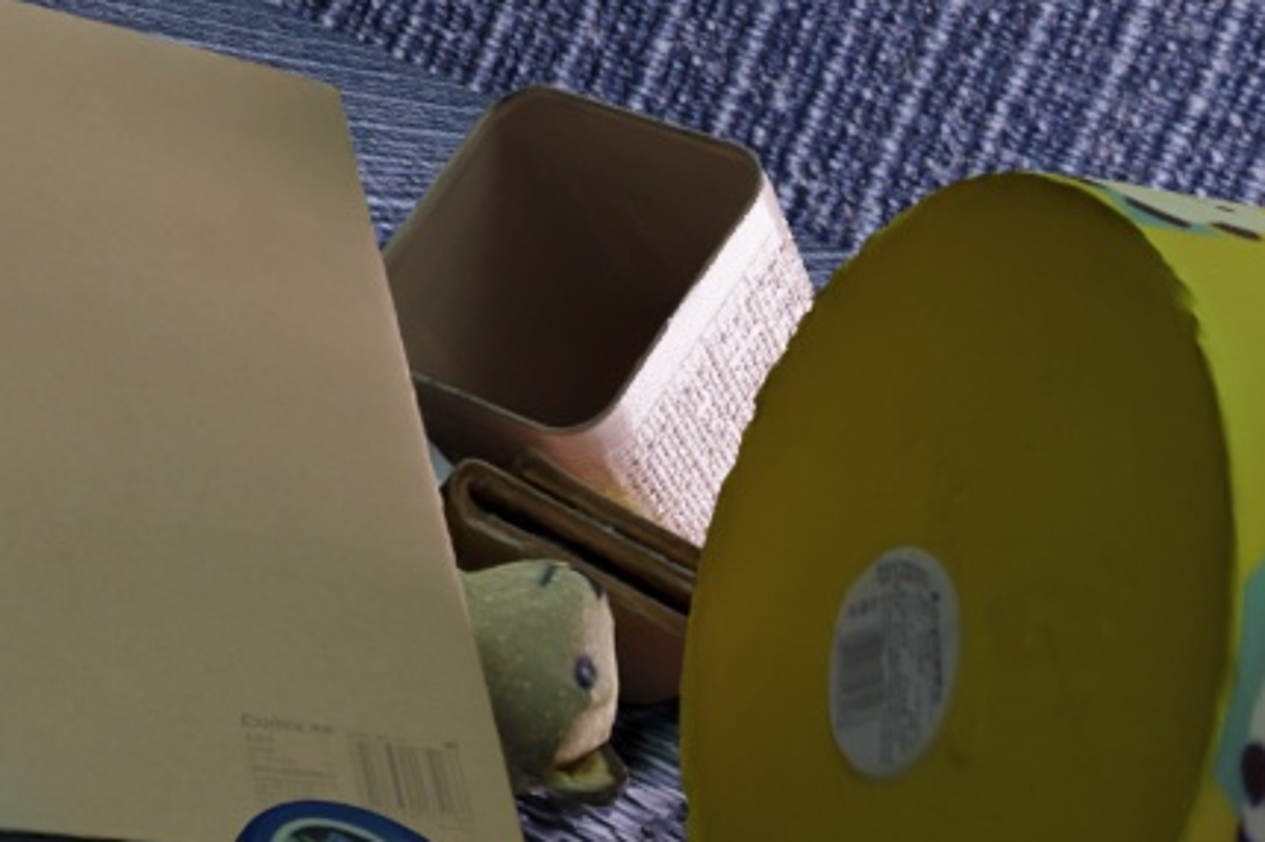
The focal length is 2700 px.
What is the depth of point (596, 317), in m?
0.663
